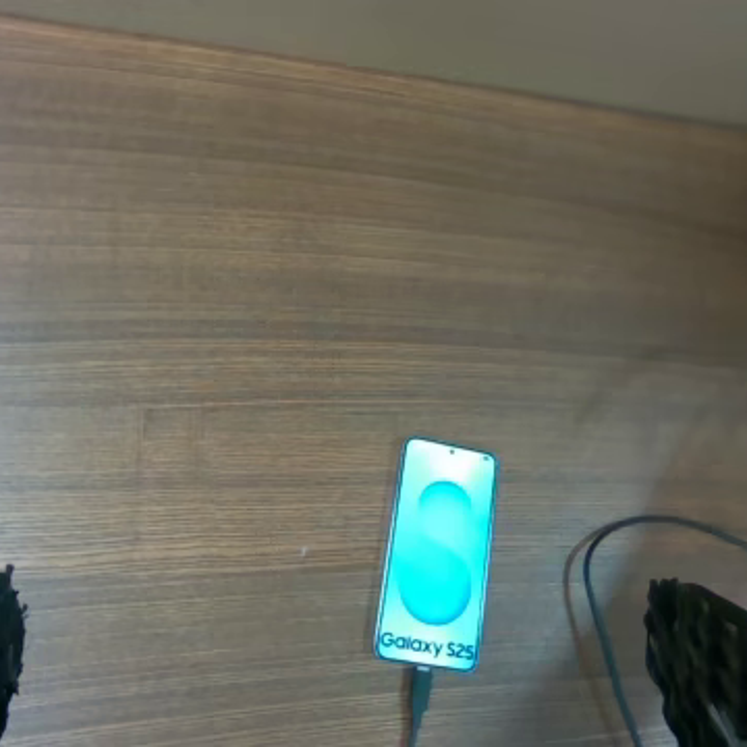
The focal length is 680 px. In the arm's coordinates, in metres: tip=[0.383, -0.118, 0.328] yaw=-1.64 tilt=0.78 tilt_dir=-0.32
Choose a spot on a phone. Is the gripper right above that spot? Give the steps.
Phone: pixel (436, 563)
Going straight down, the gripper lands at: (207, 586)
Error right in the image ≈ 0.148 m
Error up in the image ≈ 0.017 m
Image right, in the arm's axes = (cos(yaw), sin(yaw)) = (cos(-1.64), sin(-1.64)) = (-0.069, -0.998)
Image up, in the arm's axes = (-sin(yaw), cos(yaw)) = (0.998, -0.069)
Move = error right × image right + error up × image up = 0.148 × (-0.069, -0.998) + 0.017 × (0.998, -0.069) = (0.007, -0.149) m
Goal = tip + move = (0.383, -0.118) + (0.007, -0.149) = (0.390, -0.267) m
Distance to move = √(0.007² + (-0.149)²) = 0.149 m
Lined up (within 0.02 m)? 0.149 ≥ 0.02, so no
